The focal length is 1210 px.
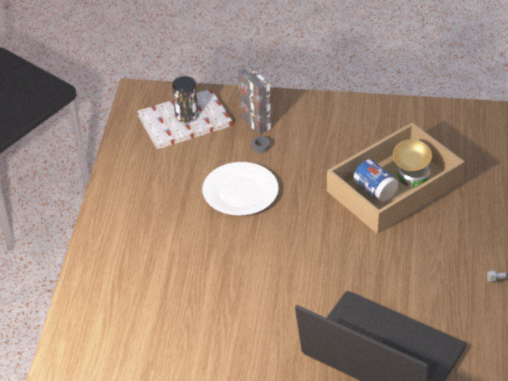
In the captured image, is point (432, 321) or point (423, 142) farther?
point (423, 142)

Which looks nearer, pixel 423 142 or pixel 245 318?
pixel 245 318

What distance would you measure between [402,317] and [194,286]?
1.689 ft

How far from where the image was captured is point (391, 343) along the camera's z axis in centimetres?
281.2

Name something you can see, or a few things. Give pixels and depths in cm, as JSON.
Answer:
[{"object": "bowl", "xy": [412, 155], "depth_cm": 321.3}, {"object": "box", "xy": [254, 100], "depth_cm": 329.2}]

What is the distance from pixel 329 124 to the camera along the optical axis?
338.3 centimetres

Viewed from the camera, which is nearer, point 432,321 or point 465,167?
point 432,321

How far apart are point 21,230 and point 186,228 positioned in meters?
1.340

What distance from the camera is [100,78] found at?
4875 mm

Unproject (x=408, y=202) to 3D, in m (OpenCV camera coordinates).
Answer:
(0.395, 0.029, 3.087)

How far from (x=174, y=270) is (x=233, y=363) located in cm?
32.8

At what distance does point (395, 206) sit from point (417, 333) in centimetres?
37.5

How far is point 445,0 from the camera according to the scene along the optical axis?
5.198 metres

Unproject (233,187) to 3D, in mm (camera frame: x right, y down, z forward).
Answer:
(-54, -7, 3205)

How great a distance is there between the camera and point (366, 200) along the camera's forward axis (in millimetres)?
3060

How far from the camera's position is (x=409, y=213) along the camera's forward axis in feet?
10.259

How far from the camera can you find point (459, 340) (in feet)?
9.235

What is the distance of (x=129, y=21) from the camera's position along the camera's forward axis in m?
5.145
